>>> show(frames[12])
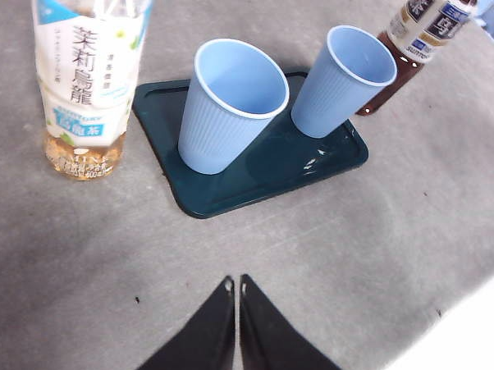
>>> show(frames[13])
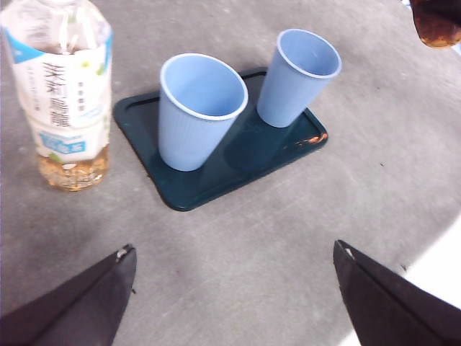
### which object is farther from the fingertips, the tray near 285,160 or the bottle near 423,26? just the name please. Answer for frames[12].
The bottle.

